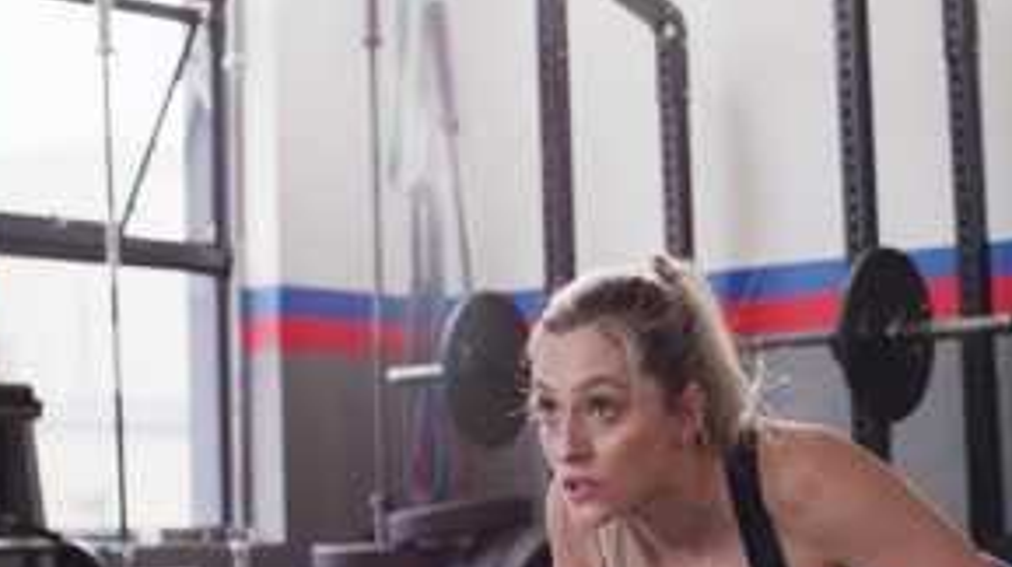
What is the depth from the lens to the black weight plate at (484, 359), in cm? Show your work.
Opposite edges: (484, 290), (484, 447)
Real span across the line of sight ≈ 38.3 cm
Span in pixels = 447 − 290 = 157 px
Focal length ≈ 2060 px
Depth = focal length × real span / span in pixels = 2060 × 38.3 / 157 = 502.5 cm
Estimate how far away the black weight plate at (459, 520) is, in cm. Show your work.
Opposite edges: (385, 527), (533, 513)
Real span across the line of sight ≈ 40.2 cm
Span in pixels = √((533 − 385)² + (527 − 513)²) = 149 px
Depth = focal length × real span / span in pixels = 2060 × 40.2 / 149 = 555.8 cm
